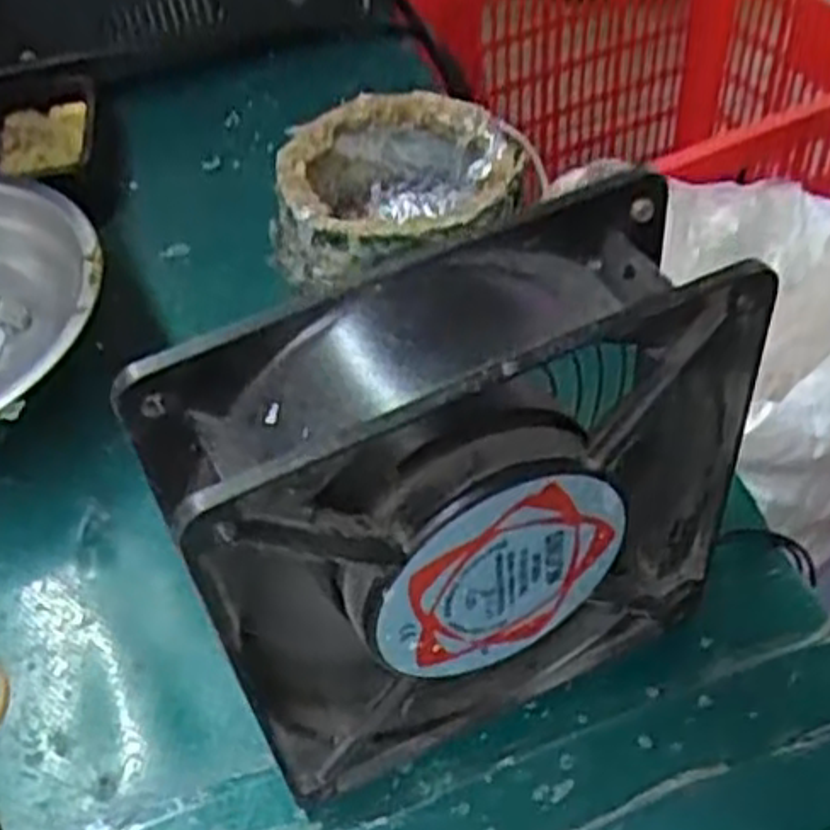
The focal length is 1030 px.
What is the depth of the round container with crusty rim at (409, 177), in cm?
36.3
